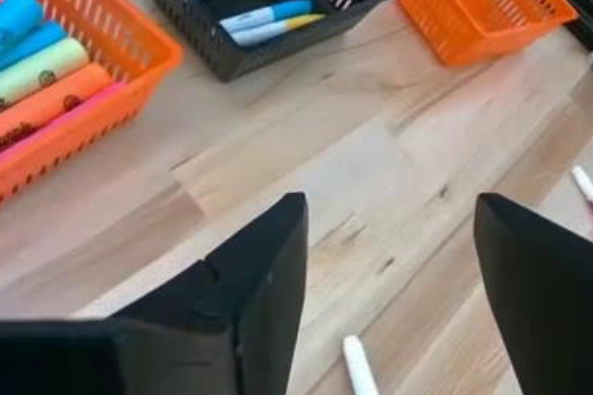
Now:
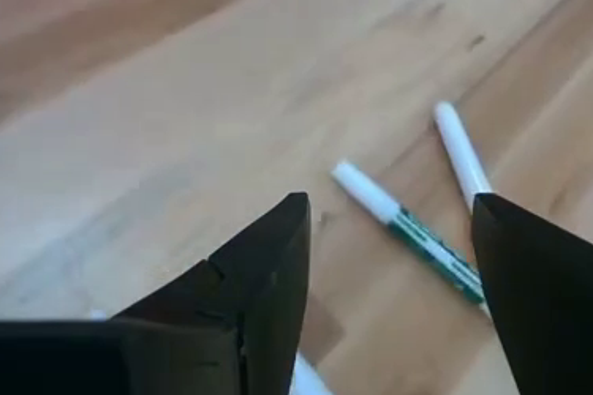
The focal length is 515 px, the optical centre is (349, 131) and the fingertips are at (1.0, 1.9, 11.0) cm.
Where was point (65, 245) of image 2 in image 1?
out of view
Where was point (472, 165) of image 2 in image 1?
out of view
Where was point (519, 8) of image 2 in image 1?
[429, 226]
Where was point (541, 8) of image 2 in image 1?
[449, 224]
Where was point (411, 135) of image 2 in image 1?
[323, 366]
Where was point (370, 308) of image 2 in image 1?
out of view
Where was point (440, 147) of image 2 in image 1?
[346, 378]
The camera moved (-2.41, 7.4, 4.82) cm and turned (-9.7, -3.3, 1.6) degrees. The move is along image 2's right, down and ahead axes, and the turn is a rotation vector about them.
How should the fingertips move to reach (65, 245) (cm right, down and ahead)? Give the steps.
Match in image 1: out of view, so can't triangulate
Depth by eye ≈ 16.2 cm
Right of the camera = (x - centre x) * depth / focal length = (65 - 349) * 16.2 / 515 = -8.9 cm
Down from the camera = (y - centre y) * depth / focal length = (245 - 131) * 16.2 / 515 = 3.6 cm
Offset = (right, down, depth) - fingertips = (-8.9, 3.6, 16.2) - (1.0, 1.9, 11.0) = (-9.9, 1.7, 5.2) cm
Between the fingers? no
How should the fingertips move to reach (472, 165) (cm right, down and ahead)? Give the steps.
Match in image 1: out of view, so can't triangulate
Depth by eye ≈ 22.4 cm
Right of the camera = (x - centre x) * depth / focal length = (472 - 349) * 22.4 / 515 = 5.3 cm
Down from the camera = (y - centre y) * depth / focal length = (165 - 131) * 22.4 / 515 = 1.5 cm
Offset = (right, down, depth) - fingertips = (5.3, 1.5, 22.4) - (1.0, 1.9, 11.0) = (4.3, -0.4, 11.4) cm
Between the fingers? no
